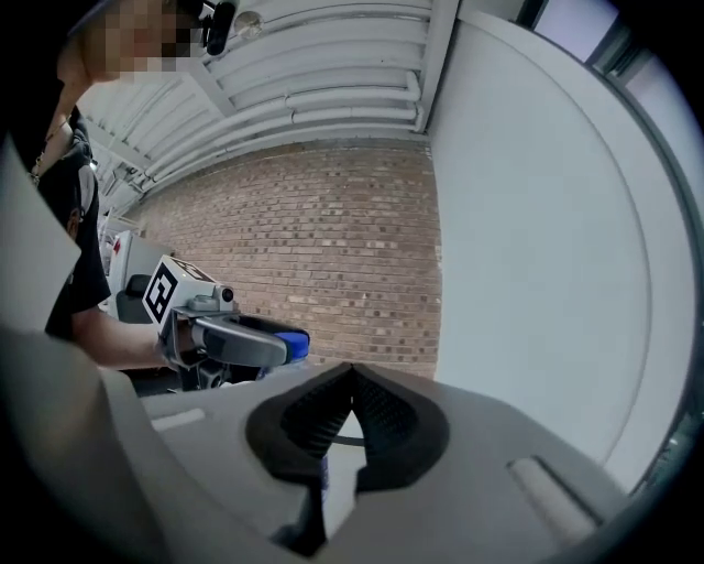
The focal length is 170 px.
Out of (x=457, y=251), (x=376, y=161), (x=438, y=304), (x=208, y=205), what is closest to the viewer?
(x=457, y=251)

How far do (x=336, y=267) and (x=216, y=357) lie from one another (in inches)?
40.11

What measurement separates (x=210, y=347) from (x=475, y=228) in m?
1.018

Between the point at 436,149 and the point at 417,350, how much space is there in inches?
61.95

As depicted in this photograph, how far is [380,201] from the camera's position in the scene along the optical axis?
3.759ft

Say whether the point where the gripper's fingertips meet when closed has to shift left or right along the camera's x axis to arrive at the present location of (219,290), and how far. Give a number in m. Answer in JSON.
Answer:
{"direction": "left", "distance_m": 0.166}

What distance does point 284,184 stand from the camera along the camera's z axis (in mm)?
1233

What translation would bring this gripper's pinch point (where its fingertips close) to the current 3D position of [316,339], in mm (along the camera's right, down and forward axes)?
(-250, 346, 992)

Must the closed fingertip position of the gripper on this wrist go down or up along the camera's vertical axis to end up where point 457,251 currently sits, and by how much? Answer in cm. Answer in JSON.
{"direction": "up", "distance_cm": 23.4}

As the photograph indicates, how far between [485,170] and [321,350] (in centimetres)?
141.2

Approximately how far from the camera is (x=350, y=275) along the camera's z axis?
111.7 cm

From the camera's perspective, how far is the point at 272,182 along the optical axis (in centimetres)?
124.8

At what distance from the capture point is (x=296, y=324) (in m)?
1.121

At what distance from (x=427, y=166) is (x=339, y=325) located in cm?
142.5

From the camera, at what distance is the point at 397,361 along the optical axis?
1037 mm

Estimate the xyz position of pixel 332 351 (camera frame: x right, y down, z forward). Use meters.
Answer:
(-0.141, 0.478, 1.082)

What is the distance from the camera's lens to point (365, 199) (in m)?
1.156

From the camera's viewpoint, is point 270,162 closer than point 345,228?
No

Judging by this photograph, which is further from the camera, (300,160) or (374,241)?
(300,160)

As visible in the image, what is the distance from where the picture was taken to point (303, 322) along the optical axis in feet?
3.669

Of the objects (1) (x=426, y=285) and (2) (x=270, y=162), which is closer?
(1) (x=426, y=285)

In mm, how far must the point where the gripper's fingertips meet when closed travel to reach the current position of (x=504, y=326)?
709

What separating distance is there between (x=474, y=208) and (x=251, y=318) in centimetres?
101.0

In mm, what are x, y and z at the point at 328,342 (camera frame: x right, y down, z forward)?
(-171, 410, 1090)

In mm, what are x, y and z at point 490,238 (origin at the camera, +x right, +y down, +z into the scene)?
(610, -194, 607)

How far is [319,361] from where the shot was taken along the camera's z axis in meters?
1.083

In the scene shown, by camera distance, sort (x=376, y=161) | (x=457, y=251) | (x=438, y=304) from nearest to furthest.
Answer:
(x=457, y=251) → (x=438, y=304) → (x=376, y=161)
